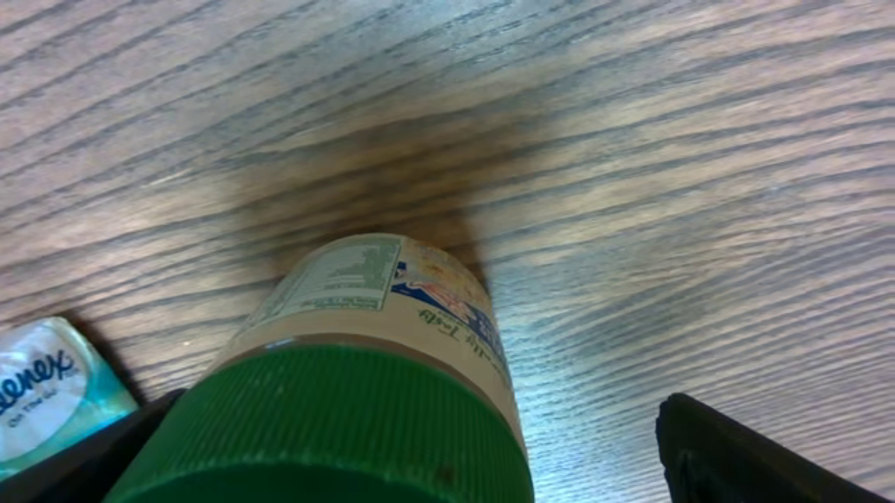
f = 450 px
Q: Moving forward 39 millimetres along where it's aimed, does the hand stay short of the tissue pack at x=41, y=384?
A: No.
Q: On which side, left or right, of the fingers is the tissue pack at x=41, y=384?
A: Left.
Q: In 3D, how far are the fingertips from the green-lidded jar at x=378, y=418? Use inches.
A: 1.5 inches.
